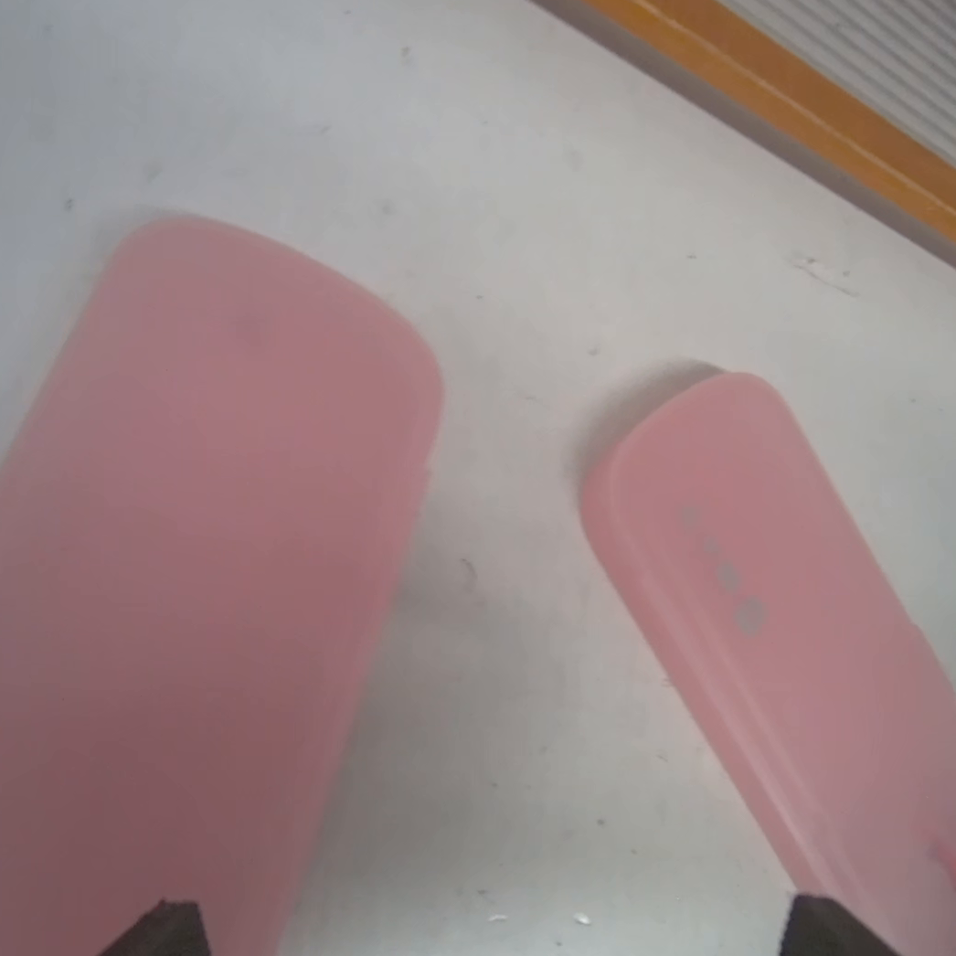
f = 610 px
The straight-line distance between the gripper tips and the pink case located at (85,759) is 8.1 centimeters.
